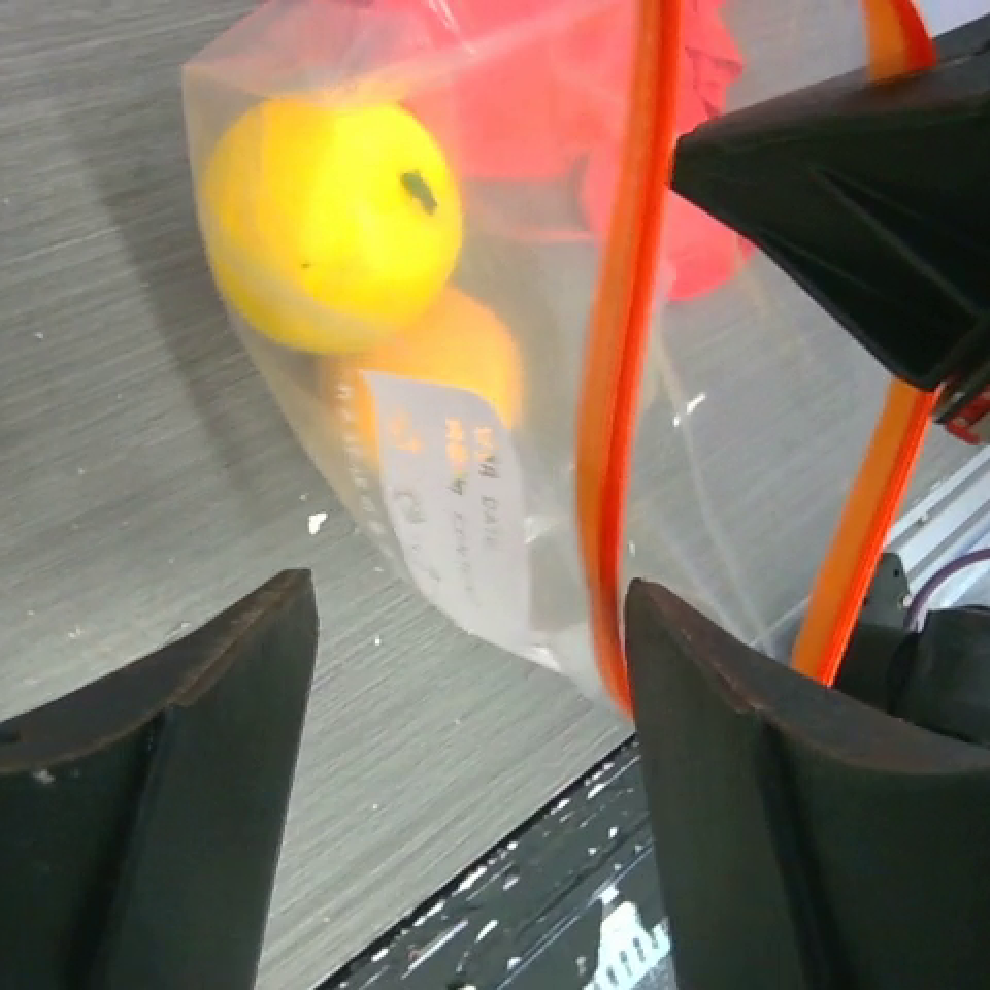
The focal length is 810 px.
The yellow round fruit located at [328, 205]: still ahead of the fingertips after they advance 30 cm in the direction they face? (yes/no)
no
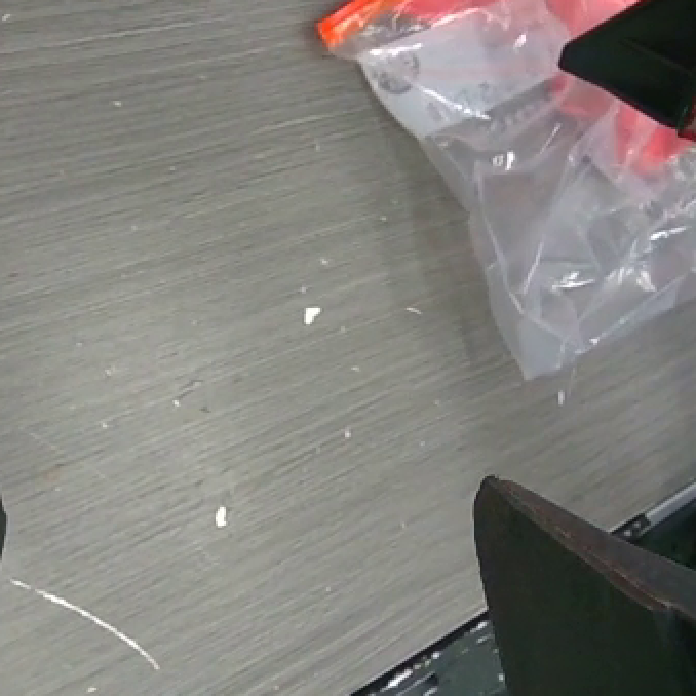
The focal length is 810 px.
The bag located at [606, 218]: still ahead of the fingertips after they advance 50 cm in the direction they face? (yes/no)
no
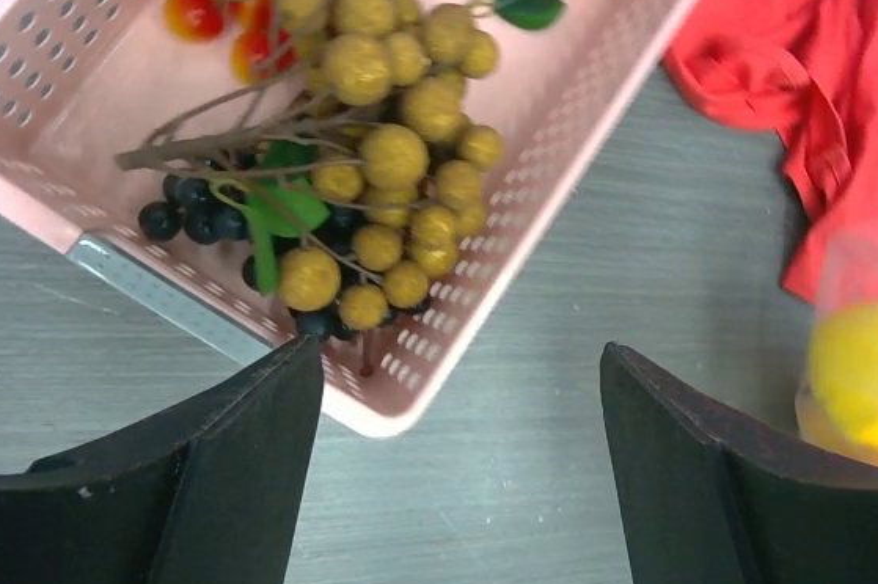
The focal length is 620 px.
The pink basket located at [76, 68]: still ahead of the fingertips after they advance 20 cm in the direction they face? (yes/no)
no
